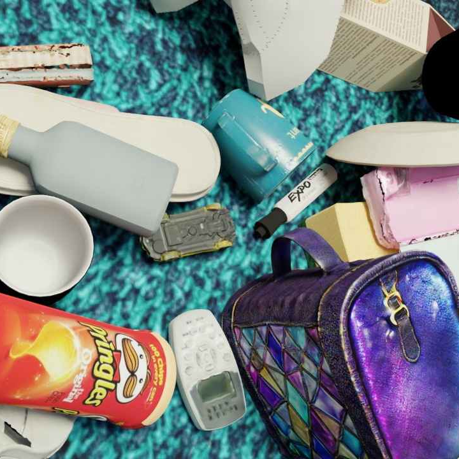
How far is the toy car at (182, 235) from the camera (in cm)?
59.7
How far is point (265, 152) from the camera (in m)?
0.56
